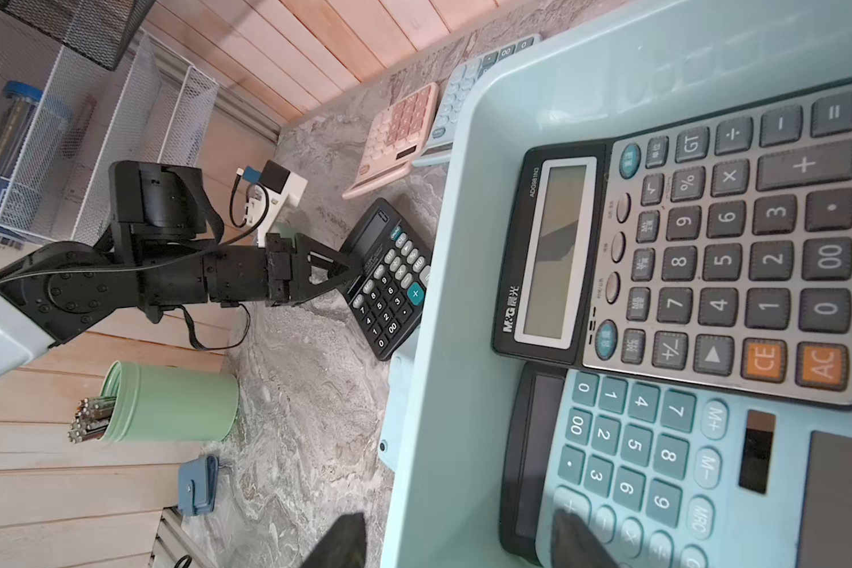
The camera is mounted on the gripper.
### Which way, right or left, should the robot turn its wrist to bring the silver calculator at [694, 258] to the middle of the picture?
Right

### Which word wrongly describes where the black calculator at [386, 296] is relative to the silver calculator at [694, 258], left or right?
Right

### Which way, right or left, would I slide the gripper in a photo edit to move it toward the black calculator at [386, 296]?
Left

